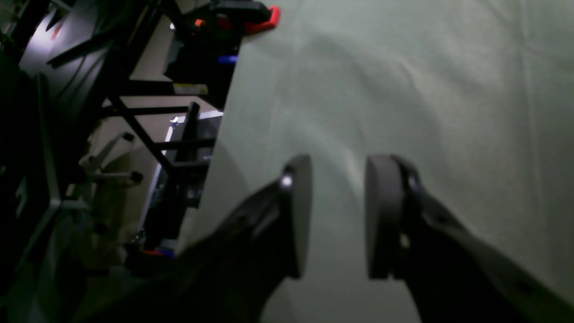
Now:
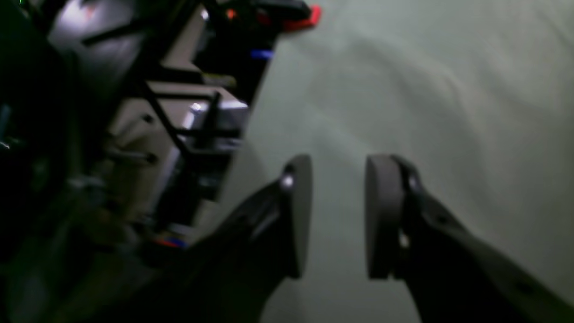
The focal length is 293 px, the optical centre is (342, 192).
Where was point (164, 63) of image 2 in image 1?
[132, 76]
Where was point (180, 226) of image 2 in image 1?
[169, 241]
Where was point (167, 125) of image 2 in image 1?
[147, 140]
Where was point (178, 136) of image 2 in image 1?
[160, 151]
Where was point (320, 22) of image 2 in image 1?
[280, 22]
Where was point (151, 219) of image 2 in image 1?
[143, 238]
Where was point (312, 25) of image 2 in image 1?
[272, 26]
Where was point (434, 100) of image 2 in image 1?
[391, 88]
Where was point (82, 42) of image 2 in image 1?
[48, 64]
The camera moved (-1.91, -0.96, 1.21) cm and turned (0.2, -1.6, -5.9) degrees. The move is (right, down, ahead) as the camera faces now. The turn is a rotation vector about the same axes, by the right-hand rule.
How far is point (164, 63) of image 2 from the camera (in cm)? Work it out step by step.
Match in image 1: (132, 76)
Lens distortion: small
With the camera's turn undone = (132, 76) rotated by (-0.2, 1.6, 5.9) degrees = (157, 59)
Disparity in x = 157 - 164 = -7 px, too small to triangulate
Depth by eye ≈ 48.8 cm
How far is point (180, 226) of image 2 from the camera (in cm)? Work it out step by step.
Match in image 1: (169, 241)
Lens distortion: small
With the camera's turn undone = (169, 241) rotated by (-0.2, 1.6, 5.9) degrees = (176, 224)
Disparity in x = 176 - 180 = -4 px, too small to triangulate
Depth by eye ≈ 103.6 cm
